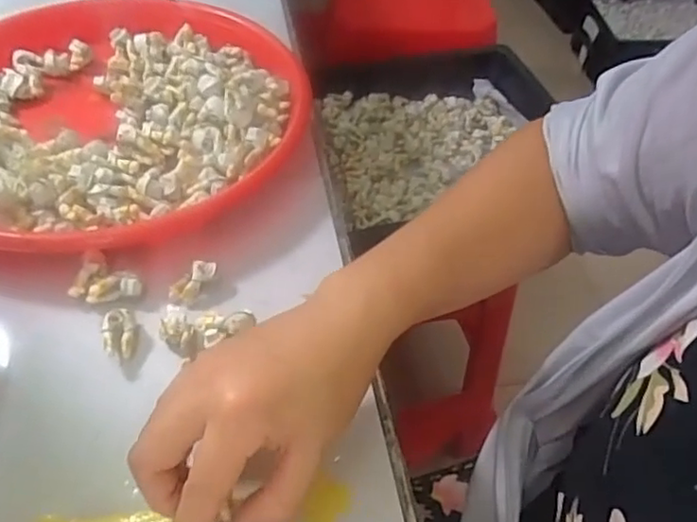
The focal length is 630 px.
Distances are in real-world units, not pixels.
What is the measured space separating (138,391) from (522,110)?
0.665 metres

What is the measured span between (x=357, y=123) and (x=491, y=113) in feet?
0.699

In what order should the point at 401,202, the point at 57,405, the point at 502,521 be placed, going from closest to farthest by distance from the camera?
the point at 57,405
the point at 502,521
the point at 401,202

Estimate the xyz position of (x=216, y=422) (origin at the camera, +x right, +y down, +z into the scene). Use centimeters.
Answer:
(-5.4, 6.6, 25.4)

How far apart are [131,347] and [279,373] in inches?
5.08

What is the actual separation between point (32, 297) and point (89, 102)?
0.210m

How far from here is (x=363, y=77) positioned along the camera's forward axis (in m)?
0.904

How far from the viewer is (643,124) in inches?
11.69

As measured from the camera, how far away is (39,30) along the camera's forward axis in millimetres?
533

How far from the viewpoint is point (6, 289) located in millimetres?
369

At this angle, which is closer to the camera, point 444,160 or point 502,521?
point 502,521

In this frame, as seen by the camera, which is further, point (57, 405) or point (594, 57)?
point (594, 57)

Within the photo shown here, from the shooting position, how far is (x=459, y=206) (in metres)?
0.372

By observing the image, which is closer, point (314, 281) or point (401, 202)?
point (314, 281)

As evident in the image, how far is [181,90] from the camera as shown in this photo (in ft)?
1.585

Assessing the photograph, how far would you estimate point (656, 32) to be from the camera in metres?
2.069

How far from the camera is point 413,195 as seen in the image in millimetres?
749

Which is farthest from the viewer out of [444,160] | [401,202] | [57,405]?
[444,160]

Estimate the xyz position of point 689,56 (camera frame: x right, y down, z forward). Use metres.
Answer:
(0.147, -0.088, 0.272)

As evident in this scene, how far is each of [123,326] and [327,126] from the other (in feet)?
1.684

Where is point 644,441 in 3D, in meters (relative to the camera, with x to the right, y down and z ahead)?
(0.122, 0.074, 0.257)

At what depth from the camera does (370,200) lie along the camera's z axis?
75.0 centimetres
